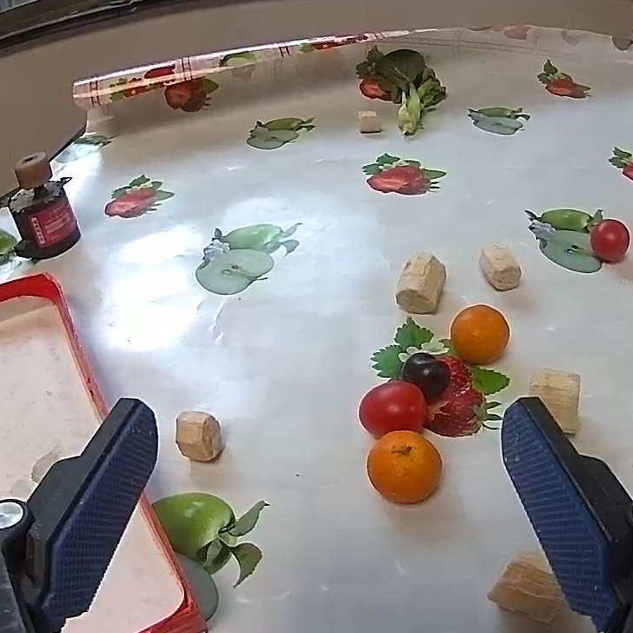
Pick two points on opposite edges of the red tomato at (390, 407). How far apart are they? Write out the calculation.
Actual size: about 3.5 cm
Endpoints: (359, 411), (426, 404)
Size in the image = sqrt((426 - 359)^2 + (411 - 404)^2) = 67 px
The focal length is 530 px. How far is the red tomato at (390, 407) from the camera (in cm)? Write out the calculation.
Depth = focal length * actual size / size in the image = 530 * 3.5 / 67 = 27.7 cm
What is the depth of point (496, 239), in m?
0.410
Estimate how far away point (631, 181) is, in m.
0.473
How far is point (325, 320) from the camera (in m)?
0.354
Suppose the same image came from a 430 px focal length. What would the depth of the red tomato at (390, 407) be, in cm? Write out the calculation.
Depth = focal length * actual size / size in the image = 430 * 3.5 / 67 = 22.5 cm
